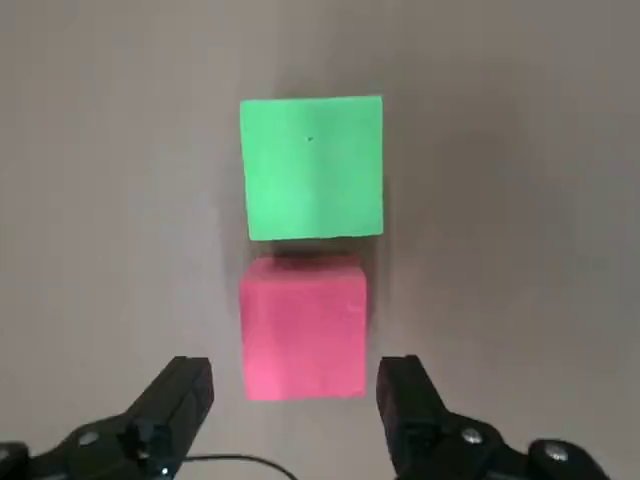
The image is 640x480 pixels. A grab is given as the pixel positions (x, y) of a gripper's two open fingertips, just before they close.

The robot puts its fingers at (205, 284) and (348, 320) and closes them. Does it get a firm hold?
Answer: No

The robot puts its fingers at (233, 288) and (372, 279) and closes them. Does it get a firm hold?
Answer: Yes

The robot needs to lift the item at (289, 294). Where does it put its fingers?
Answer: [[230, 318], [379, 315]]

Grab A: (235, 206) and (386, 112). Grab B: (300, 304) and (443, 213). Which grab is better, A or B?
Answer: A

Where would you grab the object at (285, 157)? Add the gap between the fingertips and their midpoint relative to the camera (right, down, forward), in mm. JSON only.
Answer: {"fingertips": [[233, 174], [392, 167]], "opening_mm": 81, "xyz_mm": [-5, -37, 197]}

